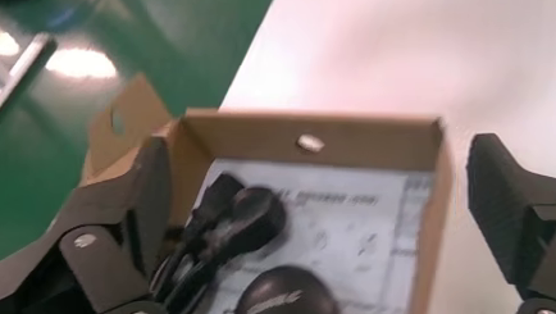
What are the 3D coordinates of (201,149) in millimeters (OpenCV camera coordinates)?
(-54, -6, 397)

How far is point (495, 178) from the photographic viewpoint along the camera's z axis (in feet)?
0.450

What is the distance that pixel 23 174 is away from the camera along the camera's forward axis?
5.233 feet

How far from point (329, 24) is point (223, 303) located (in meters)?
0.225

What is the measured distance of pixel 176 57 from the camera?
1.684 metres

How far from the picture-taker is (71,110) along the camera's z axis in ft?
5.550

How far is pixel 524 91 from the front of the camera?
328mm

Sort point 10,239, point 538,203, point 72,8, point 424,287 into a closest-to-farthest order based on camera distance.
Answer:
point 538,203 < point 424,287 < point 10,239 < point 72,8

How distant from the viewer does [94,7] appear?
1991mm

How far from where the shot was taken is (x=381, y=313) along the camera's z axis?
0.980 feet

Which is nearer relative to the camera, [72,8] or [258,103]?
[258,103]

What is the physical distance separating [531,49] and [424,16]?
0.269 ft

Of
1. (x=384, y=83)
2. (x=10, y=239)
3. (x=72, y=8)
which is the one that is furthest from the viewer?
(x=72, y=8)

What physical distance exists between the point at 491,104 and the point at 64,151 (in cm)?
146.2

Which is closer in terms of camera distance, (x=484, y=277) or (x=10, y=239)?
(x=484, y=277)

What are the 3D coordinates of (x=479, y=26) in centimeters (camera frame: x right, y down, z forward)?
(13.6, -8.8, 36.9)

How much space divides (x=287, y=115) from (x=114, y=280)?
24.4 cm

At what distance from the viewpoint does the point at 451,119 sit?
1.109 ft

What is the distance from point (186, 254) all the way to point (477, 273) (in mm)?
169

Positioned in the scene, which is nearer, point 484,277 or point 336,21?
point 484,277

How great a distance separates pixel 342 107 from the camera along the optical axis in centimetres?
37.9

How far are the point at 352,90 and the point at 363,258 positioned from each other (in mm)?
122

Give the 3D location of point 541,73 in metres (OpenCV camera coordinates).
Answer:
(0.158, -0.050, 0.330)
